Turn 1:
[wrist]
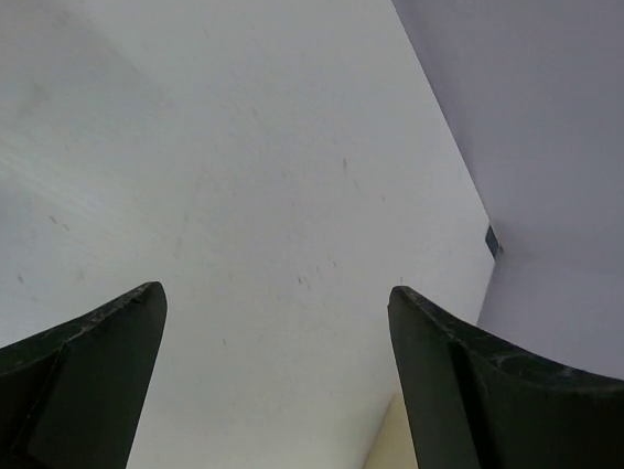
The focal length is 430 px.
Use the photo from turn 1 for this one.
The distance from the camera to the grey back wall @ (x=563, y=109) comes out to 51.2 cm.
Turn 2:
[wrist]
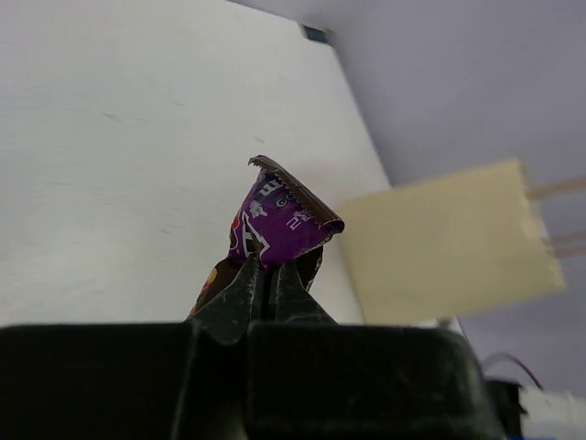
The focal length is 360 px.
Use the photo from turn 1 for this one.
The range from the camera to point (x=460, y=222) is 69.9 cm.
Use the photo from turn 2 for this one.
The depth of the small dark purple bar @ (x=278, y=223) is 13.9 cm.
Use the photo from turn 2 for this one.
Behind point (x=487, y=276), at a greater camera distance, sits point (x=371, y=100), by 37.8 cm.
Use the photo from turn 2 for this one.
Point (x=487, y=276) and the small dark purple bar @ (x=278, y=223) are 42.2 cm apart.
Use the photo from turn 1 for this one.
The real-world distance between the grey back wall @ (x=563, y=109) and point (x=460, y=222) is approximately 23.1 cm.
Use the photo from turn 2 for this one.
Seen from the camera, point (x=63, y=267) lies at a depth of 27.3 cm.
